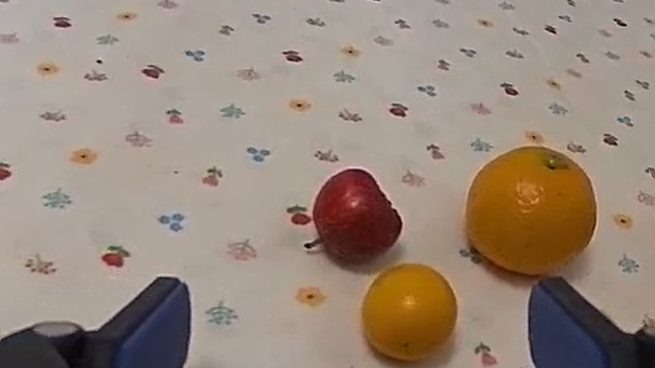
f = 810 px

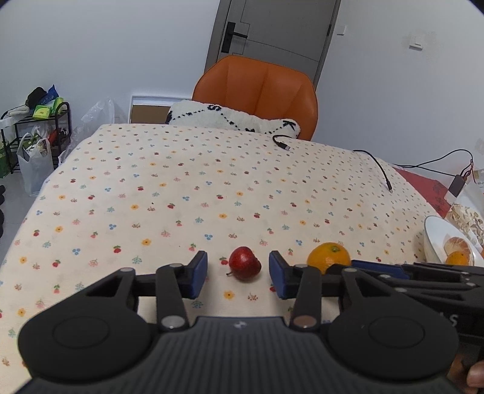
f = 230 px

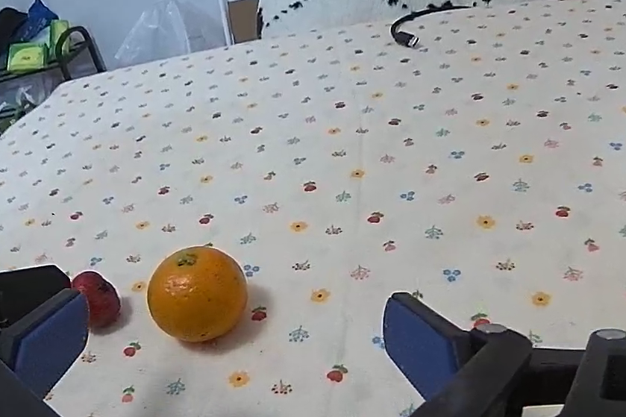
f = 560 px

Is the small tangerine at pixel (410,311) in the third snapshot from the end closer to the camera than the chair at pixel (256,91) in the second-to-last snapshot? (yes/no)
Yes

